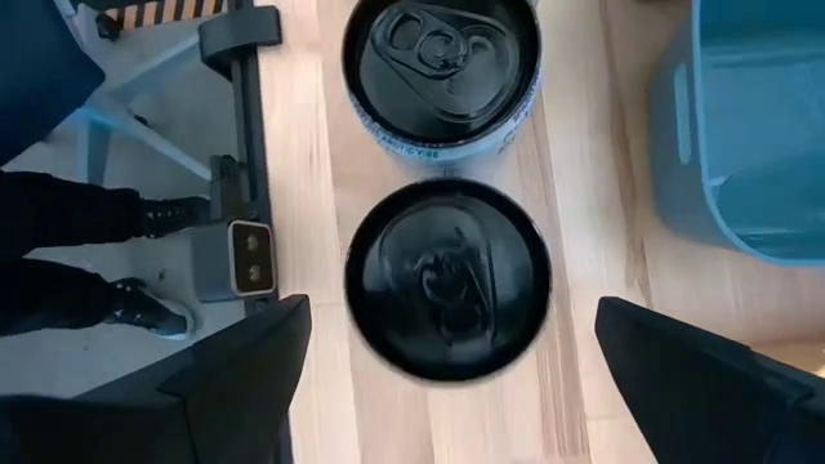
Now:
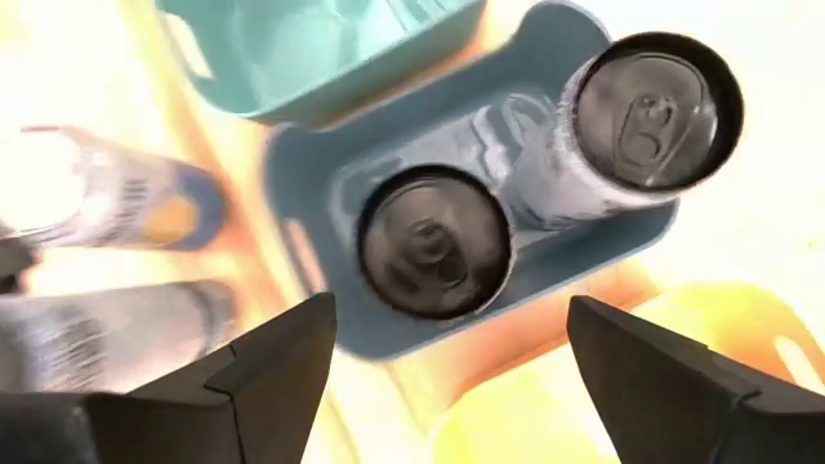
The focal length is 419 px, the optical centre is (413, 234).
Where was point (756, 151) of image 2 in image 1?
out of view
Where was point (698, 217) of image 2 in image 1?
out of view
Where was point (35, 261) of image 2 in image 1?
[278, 43]
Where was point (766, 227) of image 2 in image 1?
out of view
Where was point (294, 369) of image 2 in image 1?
on the gripper
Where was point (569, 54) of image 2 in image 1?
out of view
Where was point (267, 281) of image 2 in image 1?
[538, 154]
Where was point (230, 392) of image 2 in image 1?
on the gripper
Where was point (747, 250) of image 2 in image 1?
out of view
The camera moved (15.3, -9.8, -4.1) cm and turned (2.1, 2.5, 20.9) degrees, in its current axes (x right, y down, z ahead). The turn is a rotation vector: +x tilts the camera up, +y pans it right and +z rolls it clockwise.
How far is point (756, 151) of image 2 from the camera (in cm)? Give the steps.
Same point in image 1: out of view, so can't triangulate
Estimated depth ≈ 28.0 cm
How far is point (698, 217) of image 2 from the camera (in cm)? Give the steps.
Same point in image 1: out of view, so can't triangulate
Estimated depth ≈ 28.2 cm
